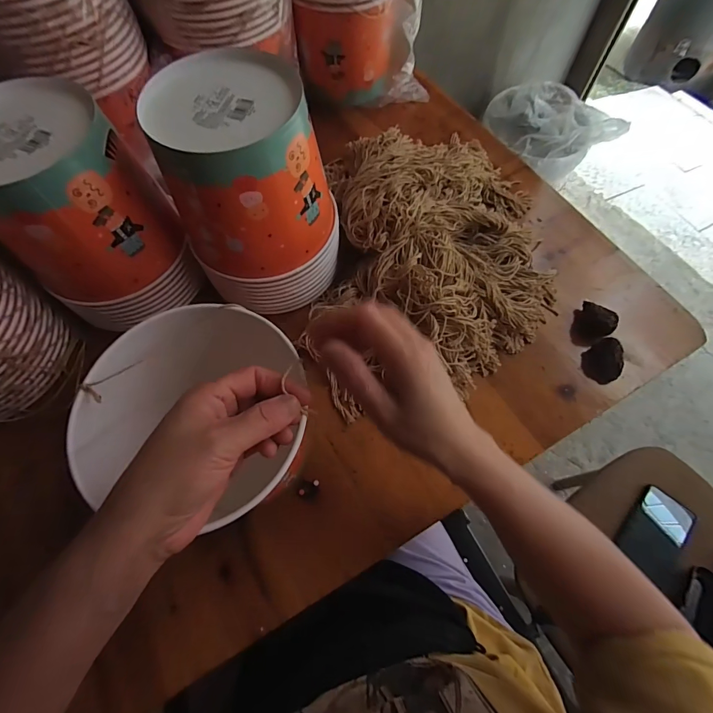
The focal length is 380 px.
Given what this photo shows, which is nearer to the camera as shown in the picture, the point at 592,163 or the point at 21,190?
the point at 21,190

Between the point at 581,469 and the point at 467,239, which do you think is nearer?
the point at 467,239

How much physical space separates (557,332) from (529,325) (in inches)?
1.67

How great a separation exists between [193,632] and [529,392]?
1.284 ft

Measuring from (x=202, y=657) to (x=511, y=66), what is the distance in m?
1.434

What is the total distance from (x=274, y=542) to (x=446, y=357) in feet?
0.787

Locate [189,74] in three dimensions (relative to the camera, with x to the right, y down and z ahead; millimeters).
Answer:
(-140, -236, 315)

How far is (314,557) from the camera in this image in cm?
34.6

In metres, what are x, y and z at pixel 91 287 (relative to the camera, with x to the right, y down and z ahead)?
(-0.259, -0.068, 0.368)

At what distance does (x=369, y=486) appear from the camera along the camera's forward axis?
368 millimetres

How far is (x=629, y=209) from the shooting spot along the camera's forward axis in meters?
1.474

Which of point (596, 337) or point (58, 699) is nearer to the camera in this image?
point (58, 699)

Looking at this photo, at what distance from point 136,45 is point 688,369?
146.4 cm

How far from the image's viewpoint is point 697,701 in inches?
8.30

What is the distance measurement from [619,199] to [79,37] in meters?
1.730

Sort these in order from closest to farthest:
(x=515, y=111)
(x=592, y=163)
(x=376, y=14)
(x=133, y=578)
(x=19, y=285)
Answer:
(x=133, y=578)
(x=19, y=285)
(x=376, y=14)
(x=515, y=111)
(x=592, y=163)

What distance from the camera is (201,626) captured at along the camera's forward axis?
32.8 centimetres

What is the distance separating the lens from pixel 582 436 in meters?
1.048

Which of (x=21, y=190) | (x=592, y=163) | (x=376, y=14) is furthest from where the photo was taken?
(x=592, y=163)

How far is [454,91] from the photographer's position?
39.81 inches

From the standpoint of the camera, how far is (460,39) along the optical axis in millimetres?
907

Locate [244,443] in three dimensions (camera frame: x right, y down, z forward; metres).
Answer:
(-0.064, 0.050, 0.216)

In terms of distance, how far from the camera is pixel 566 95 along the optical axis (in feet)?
3.249
